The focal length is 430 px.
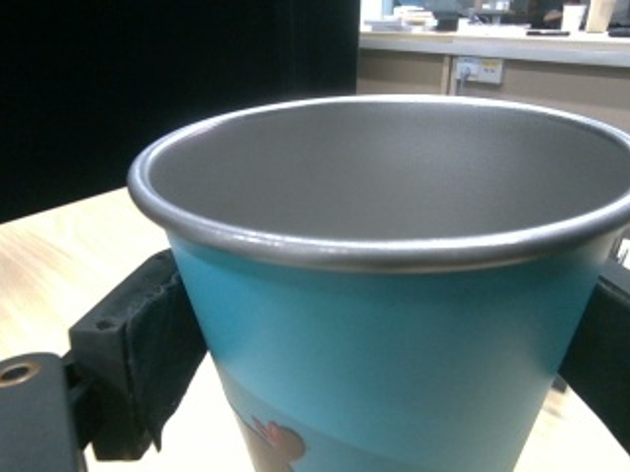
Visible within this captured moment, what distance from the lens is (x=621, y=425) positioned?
72 millimetres

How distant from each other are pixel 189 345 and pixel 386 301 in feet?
0.170

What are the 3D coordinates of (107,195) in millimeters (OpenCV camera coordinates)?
(-261, -51, 548)

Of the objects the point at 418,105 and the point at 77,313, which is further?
the point at 77,313

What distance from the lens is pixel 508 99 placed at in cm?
148.6

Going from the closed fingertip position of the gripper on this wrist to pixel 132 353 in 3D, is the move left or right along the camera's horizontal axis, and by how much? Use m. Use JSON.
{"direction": "left", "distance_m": 0.042}

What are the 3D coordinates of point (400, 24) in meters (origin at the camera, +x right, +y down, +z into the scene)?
(0.358, -0.881, 1.759)

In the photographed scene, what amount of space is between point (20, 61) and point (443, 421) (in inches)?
37.70

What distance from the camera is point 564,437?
0.226 metres

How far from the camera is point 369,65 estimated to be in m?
1.830

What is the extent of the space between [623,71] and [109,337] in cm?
158.8

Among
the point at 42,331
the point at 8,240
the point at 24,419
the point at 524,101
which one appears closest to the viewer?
the point at 24,419

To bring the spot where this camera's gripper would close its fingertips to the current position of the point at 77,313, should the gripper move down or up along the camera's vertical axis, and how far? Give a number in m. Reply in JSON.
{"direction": "down", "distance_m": 0.054}

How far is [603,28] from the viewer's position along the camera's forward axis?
1.568 metres

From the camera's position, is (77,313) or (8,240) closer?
(77,313)

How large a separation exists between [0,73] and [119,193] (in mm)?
425

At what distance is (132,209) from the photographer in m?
0.507

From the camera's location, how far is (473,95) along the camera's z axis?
1.561 meters

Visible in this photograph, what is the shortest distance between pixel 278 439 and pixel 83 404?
3.1 cm

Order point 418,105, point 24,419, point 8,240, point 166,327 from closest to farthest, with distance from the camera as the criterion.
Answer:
point 24,419
point 166,327
point 418,105
point 8,240

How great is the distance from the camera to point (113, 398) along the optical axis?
6.8 centimetres

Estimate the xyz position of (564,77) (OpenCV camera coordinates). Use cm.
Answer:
(80.5, -51.2, 134.2)

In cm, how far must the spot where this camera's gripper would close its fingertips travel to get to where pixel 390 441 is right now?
5.5

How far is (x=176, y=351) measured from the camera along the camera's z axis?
0.081 metres

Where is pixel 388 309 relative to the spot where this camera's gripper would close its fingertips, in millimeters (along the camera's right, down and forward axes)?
(-5, 2, -62)

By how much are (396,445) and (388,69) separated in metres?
1.880

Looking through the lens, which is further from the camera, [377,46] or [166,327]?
[377,46]
